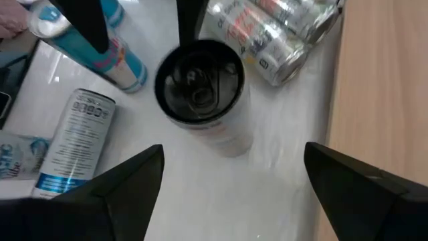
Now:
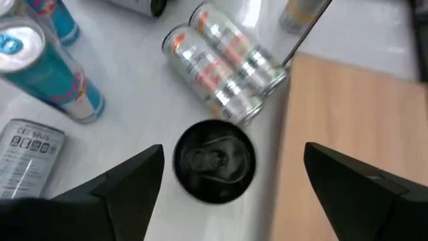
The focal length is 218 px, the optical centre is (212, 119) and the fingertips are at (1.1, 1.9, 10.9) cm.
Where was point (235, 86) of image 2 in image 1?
[272, 30]
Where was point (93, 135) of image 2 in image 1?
[139, 104]
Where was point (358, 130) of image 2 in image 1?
out of view
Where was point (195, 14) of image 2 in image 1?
out of view
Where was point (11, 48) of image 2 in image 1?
[53, 16]
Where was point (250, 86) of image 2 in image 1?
[291, 31]
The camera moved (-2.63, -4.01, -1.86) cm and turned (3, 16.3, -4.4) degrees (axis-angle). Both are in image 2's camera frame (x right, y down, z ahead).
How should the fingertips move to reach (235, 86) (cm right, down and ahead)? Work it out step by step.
Match in image 1: (272, 30)
Lens distortion: small
With the camera's turn undone = (272, 30) rotated by (-3, -16.3, 4.4) degrees = (214, 49)
Parallax in y = 49 - 86 = -37 px
Pixels from centre = 49 - 119 = -70 px
Depth = (focal length * move down - pixels from centre * move ahead) / parallax = (218 * (-4.01) - (-70) * (-1.86)) / (-37) = (-874.18 - 130.2) / (-37) = -1004.38 / (-37) = 27.1 cm
Right of the camera = (x - centre x) * depth / focal length = (235 - 212) * 27.1 / 218 = 2.9 cm
Down from the camera = (y - centre y) * depth / focal length = (86 - 119) * 27.1 / 218 = -4.1 cm
Offset = (right, down, depth) - fingertips = (2.9, -4.1, 27.1) - (1.1, 1.9, 10.9) = (1.8, -6.0, 16.2) cm
Is that point where the fingertips would close? no
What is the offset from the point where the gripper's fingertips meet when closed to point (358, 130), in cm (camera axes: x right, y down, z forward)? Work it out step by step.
Match in image 1: out of view, so can't triangulate
Estimated depth ≈ 27.7 cm
Right of the camera ≈ 18.7 cm
Down from the camera ≈ 1.3 cm
Offset = (right, down, depth) - fingertips = (18.7, 1.3, 27.7) - (1.1, 1.9, 10.9) = (17.6, -0.6, 16.8) cm
Is that point where the fingertips would close? no
